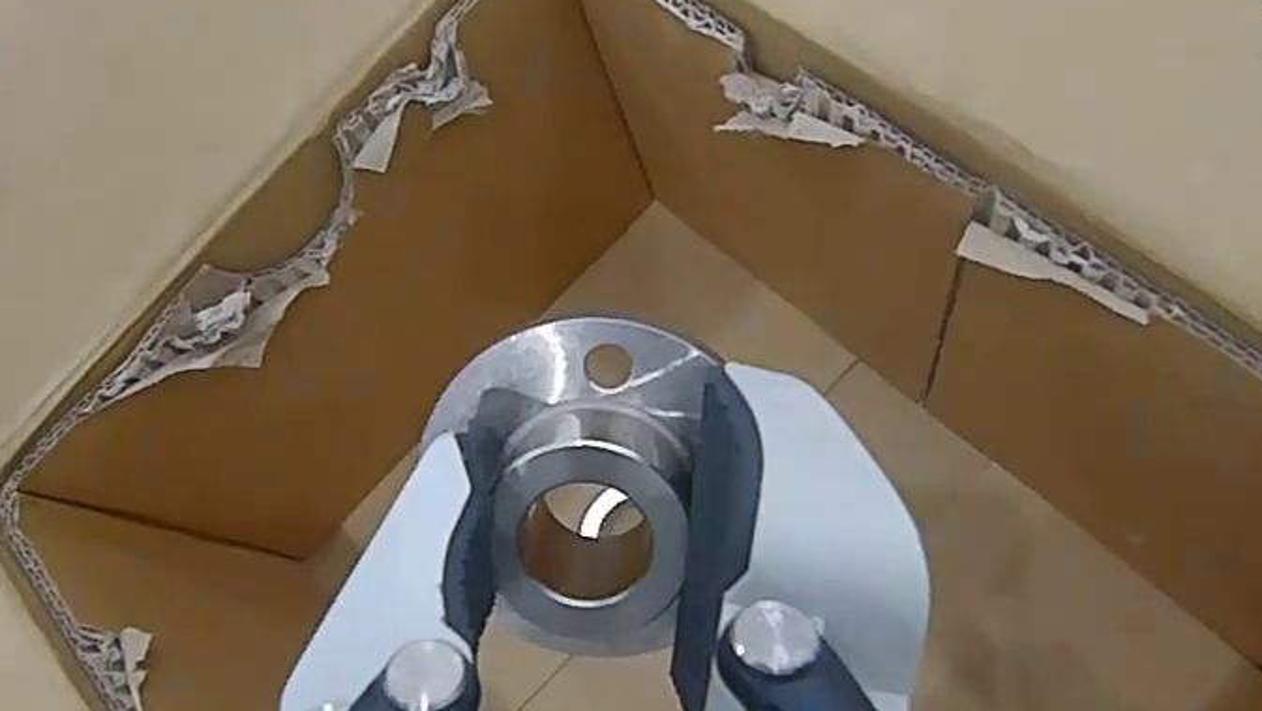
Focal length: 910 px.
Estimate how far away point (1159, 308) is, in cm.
18.5
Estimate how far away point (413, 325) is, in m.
0.342
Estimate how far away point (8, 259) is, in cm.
25.7
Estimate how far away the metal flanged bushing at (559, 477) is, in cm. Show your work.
True size ≈ 4.7 cm
Edge pixels: (534, 638), (585, 318)
Apparent size = √((585 − 534)² + (638 − 318)²) = 324 px
Distance from the camera = focal length × true size ÷ apparent size = 910 × 4.7 ÷ 324 = 13.2 cm
